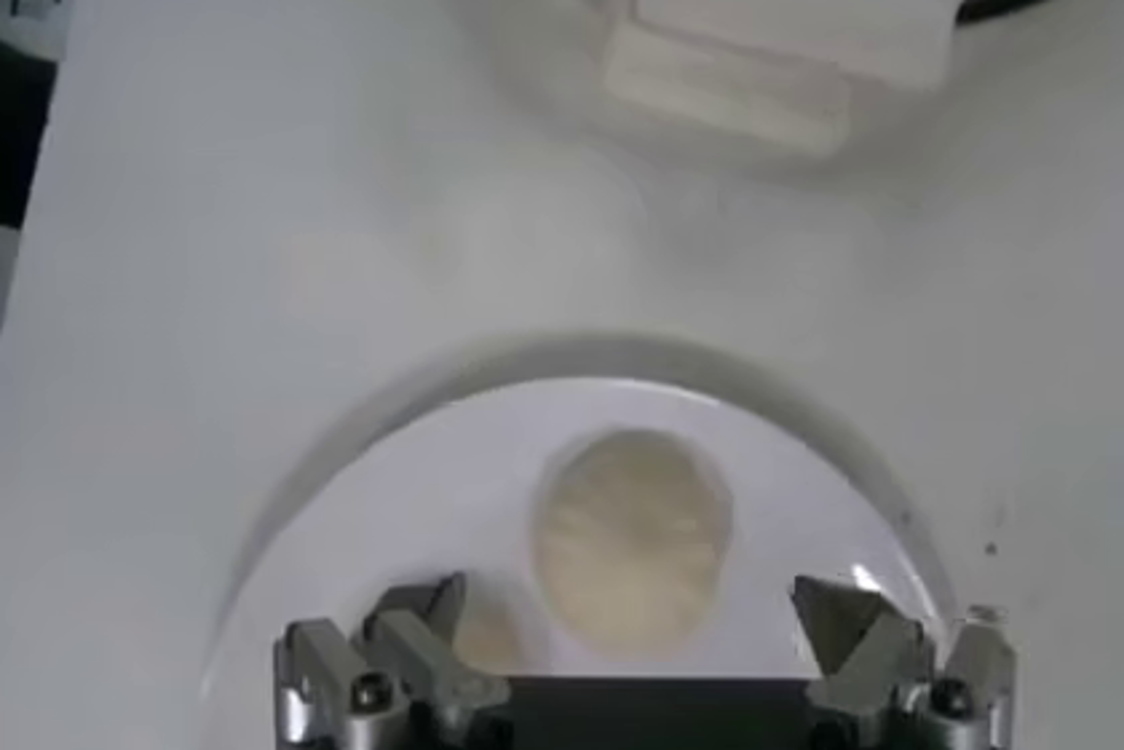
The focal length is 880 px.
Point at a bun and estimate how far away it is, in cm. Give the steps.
Location: (635, 537)
Edges: (601, 650), (655, 432)
Apparent size = √((655 - 601)² + (650 - 432)²) = 225 px
Real size ≈ 9.6 cm
Distance = focal length × real size / apparent size = 880 × 9.6 / 225 = 37.5 cm
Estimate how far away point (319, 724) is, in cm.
15.1
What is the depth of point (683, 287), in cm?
39.8
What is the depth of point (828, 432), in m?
0.397
